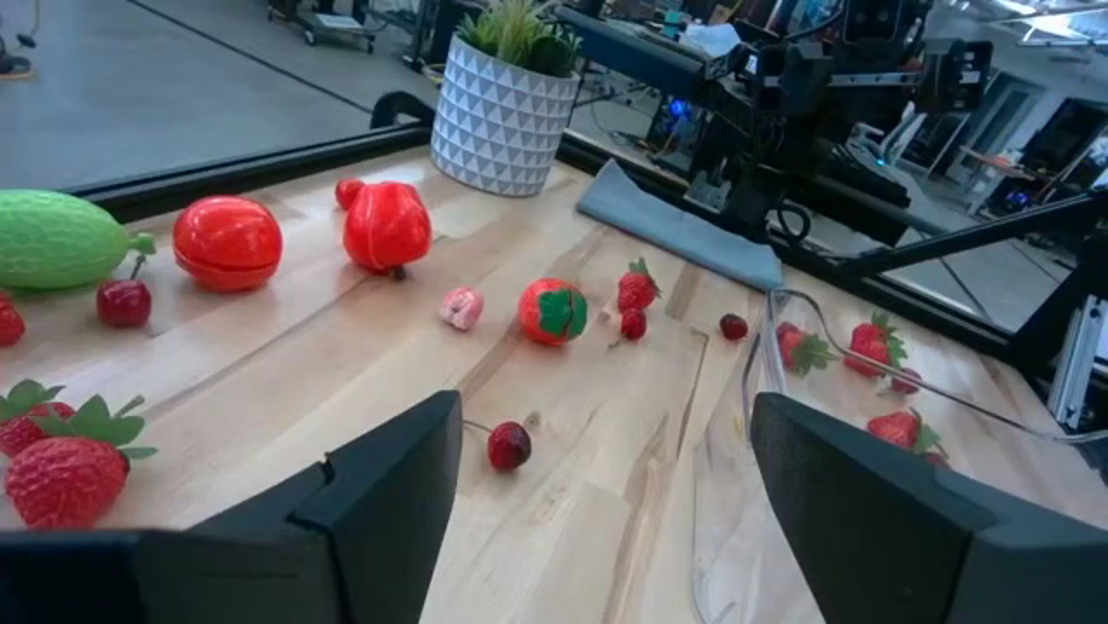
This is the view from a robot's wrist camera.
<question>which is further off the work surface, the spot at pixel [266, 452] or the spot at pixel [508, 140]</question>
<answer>The spot at pixel [508, 140]</answer>
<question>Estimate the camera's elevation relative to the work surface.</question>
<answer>21.2 cm</answer>
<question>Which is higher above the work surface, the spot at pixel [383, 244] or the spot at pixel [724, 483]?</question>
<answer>The spot at pixel [383, 244]</answer>
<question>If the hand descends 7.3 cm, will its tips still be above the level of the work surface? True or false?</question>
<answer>True</answer>
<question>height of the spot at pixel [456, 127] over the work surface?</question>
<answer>3.1 cm</answer>
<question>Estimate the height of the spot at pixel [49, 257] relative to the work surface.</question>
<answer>1.7 cm</answer>
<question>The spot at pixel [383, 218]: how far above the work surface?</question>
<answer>3.3 cm</answer>
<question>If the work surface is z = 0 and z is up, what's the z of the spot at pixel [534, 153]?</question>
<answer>2.9 cm</answer>
